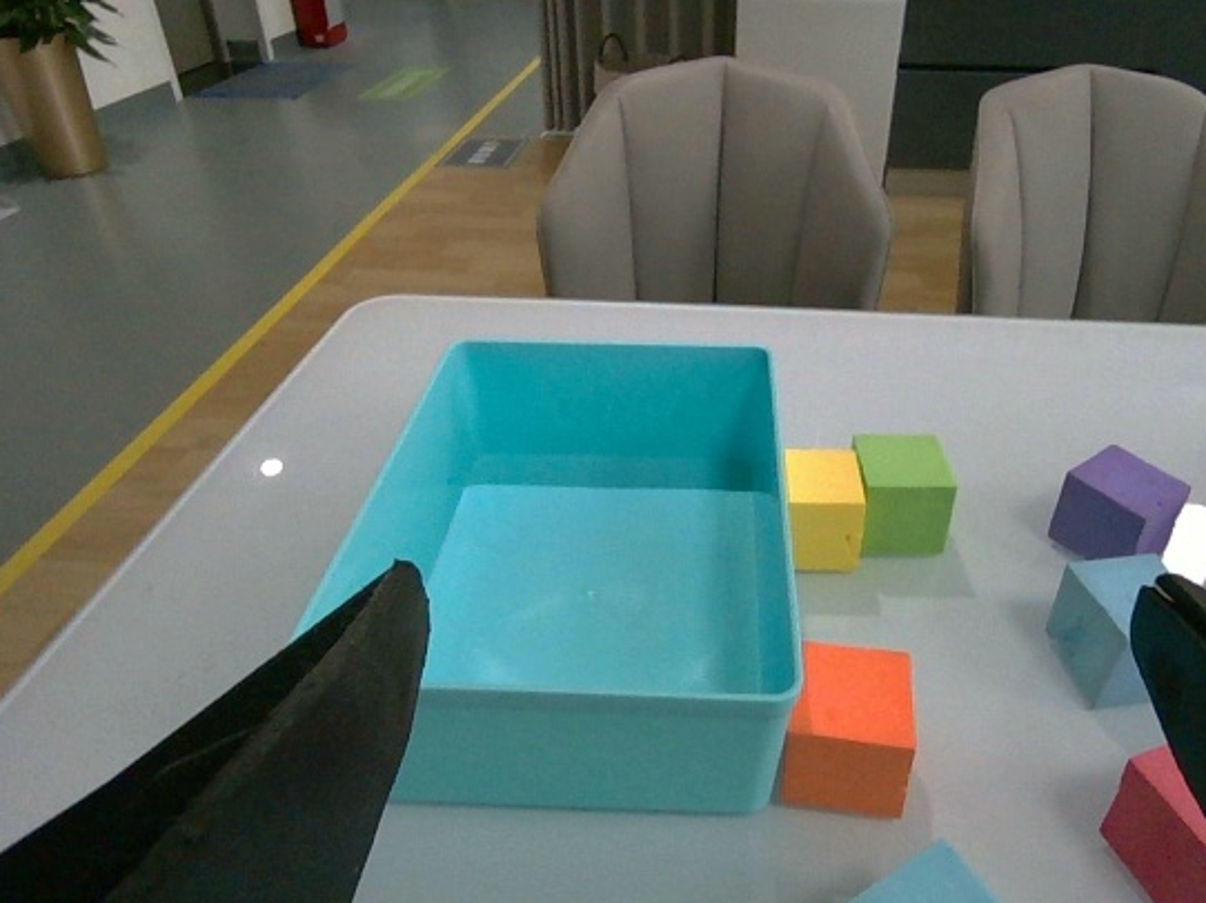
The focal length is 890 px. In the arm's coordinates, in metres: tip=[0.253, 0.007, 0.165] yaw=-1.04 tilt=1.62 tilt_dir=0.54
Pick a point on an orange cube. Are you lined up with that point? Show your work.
Orange cube: at (851, 746)
Spot straight below the gripper: below the image
Error right in the image ≈ 0.073 m
Error up in the image ≈ 0.217 m
Image right, in the arm's axes = (cos(yaw), sin(yaw)) = (cos(-1.04), sin(-1.04)) = (0.506, -0.862)
Image up, in the arm's axes = (-sin(yaw), cos(yaw)) = (0.862, 0.506)
Move = error right × image right + error up × image up = 0.073 × (0.506, -0.862) + 0.217 × (0.862, 0.506) = (0.224, 0.047) m
Goal = tip + move = (0.253, 0.007) + (0.224, 0.047) = (0.477, 0.054) m
Length of the move = √(0.224² + 0.047²) = 0.229 m
Lined up (within 0.02 m)? 0.229 ≥ 0.02, so no
